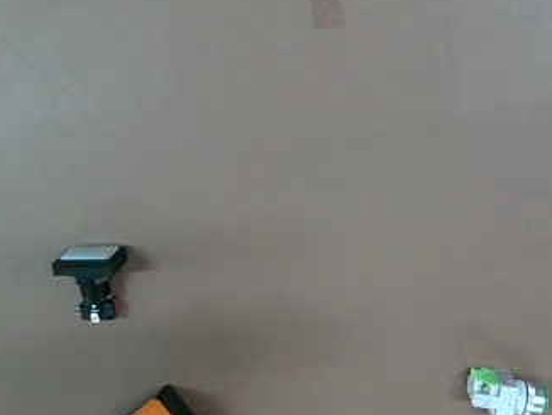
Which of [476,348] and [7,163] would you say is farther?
[7,163]

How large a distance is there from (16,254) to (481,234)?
15.39 inches

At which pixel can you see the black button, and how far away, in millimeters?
[90,282], 552 millimeters

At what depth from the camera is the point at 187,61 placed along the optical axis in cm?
53.9

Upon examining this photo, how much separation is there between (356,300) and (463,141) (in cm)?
15.8

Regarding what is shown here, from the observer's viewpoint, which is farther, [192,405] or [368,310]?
[192,405]

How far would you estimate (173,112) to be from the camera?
0.547 m

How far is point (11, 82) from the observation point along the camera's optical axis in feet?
1.854

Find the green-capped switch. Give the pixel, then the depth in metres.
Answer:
(508, 393), 0.503 metres

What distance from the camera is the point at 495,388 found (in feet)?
1.660

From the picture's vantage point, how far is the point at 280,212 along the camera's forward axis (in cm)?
54.5

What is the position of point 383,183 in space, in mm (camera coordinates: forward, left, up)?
(528, -88, 19)

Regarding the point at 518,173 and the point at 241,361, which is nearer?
the point at 518,173

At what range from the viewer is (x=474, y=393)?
1.671 ft

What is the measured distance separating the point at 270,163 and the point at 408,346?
192 millimetres

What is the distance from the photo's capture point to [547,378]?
530 mm

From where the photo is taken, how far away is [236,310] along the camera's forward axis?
1.848ft

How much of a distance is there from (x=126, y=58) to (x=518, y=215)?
343 millimetres

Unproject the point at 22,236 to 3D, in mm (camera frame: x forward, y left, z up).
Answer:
(583, 210, -24)
